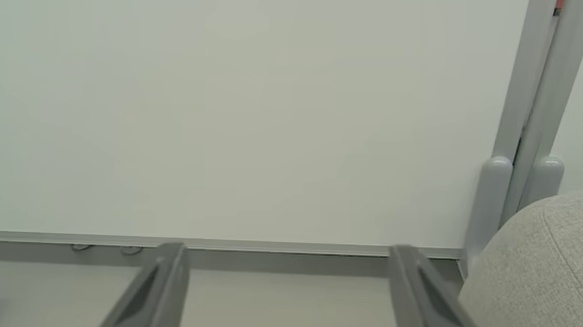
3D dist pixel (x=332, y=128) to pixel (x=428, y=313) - 60.7 centimetres
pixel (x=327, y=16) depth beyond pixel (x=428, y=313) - 53.8 centimetres
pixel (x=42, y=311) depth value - 74.4 centimetres
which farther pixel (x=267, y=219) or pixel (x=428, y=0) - Pixel (x=267, y=219)
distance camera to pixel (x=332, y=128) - 69.0 centimetres
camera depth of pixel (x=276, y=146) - 70.5 centimetres
